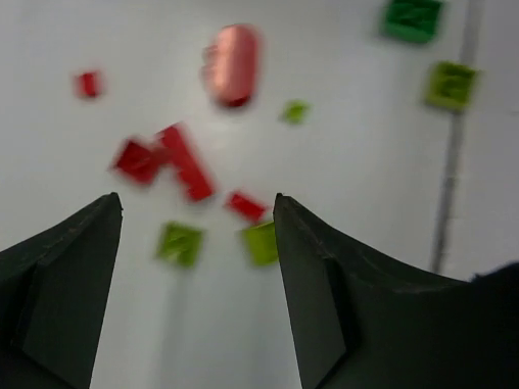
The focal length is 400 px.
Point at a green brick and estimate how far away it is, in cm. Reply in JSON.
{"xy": [412, 16], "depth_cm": 33.1}
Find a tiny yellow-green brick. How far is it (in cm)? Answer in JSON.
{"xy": [261, 236], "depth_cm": 32.1}
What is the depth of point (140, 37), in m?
0.357
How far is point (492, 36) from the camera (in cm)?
34.2
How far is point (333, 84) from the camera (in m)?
0.347
